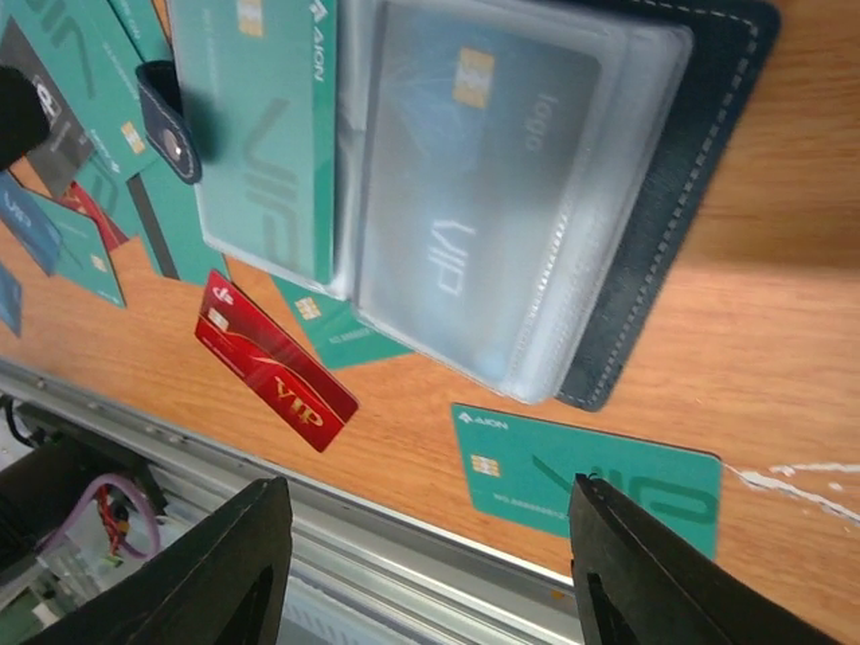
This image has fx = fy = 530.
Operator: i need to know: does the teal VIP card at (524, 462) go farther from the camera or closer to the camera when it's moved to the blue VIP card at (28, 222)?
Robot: farther
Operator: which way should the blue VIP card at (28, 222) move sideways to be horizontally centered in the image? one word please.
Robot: right
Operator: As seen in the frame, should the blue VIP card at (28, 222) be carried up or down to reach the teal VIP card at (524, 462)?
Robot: down
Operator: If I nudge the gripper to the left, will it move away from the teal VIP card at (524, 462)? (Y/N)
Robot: Y
